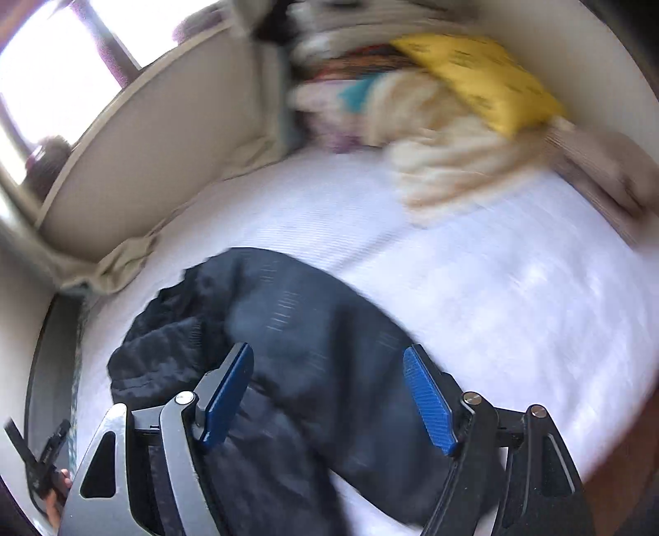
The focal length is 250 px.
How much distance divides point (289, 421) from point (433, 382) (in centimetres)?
22.5

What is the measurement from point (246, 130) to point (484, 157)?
2.604 feet

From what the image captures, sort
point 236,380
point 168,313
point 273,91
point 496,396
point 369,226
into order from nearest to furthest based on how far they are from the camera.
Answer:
point 236,380
point 496,396
point 369,226
point 168,313
point 273,91

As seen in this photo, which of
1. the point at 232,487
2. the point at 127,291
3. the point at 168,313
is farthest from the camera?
the point at 127,291

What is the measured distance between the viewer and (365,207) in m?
0.433

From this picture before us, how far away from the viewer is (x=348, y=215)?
43.7 cm

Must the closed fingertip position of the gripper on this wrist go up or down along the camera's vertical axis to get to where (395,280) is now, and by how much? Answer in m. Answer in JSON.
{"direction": "up", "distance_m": 0.037}

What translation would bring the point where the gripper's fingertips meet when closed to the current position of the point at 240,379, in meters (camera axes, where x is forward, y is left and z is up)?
(-0.037, 0.035, -0.002)

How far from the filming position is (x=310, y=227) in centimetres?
45.8

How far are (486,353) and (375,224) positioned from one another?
26.1cm

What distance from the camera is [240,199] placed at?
2.175ft

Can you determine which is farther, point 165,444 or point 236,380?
point 236,380

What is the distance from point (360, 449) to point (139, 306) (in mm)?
733

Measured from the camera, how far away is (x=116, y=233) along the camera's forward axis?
31.34 inches

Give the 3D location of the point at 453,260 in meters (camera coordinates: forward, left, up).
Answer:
(0.307, -0.170, 0.028)

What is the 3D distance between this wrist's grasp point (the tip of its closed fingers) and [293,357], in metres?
0.147

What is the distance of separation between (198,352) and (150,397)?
154 mm

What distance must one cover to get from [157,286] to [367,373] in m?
0.654

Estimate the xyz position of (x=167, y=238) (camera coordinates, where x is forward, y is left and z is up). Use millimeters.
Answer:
(765, 561, 151)

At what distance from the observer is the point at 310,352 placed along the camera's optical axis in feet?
0.856

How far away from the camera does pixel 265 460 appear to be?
0.768 feet

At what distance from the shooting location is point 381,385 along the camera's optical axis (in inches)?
9.26

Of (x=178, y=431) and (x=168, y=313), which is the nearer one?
(x=178, y=431)

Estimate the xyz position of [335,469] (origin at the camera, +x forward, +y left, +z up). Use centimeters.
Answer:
(20.2, -1.0, -18.6)

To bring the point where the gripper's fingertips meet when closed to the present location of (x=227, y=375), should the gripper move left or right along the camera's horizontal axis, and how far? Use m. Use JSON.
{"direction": "left", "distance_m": 0.037}

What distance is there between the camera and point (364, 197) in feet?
1.468

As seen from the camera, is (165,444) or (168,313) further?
(168,313)
